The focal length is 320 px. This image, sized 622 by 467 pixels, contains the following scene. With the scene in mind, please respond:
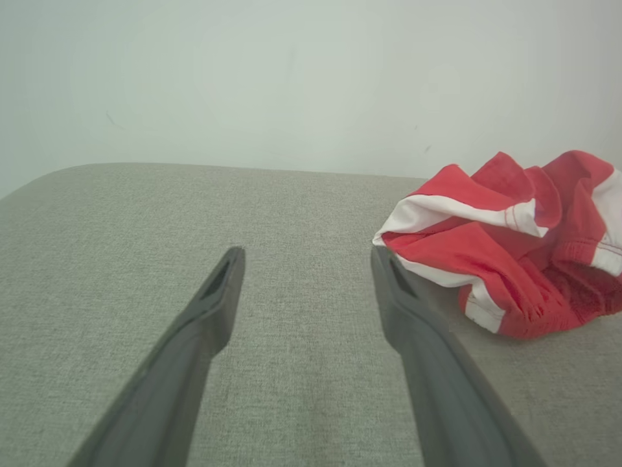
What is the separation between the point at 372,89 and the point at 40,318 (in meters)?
0.571

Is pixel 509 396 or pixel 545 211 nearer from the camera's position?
pixel 509 396

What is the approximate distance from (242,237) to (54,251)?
16.3 cm

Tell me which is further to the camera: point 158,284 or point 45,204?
point 45,204

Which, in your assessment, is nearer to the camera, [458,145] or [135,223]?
[135,223]

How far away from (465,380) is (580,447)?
0.603 feet

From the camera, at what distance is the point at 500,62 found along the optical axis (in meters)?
0.559

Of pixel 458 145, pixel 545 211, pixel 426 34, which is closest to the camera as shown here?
pixel 545 211

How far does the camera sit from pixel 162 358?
2.55 inches

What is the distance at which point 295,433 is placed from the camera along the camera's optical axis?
160 millimetres

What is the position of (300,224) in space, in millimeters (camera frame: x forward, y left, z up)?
(309, 10, 9)

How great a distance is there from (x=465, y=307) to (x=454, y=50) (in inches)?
20.54

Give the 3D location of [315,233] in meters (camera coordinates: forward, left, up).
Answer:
(0.298, -0.004, 0.000)

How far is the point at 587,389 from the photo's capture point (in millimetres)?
191

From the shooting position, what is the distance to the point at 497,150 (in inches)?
24.89

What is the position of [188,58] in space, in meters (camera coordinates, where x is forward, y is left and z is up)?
(0.529, 0.208, 0.298)

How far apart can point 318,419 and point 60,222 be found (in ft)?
1.009

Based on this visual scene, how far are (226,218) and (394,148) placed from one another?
1.405 ft

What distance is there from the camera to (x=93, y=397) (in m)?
0.163

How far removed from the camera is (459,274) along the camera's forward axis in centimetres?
20.1

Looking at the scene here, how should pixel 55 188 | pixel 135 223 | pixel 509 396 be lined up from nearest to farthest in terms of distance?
1. pixel 509 396
2. pixel 135 223
3. pixel 55 188

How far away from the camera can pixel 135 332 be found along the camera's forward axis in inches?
7.75

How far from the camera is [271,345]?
0.197m
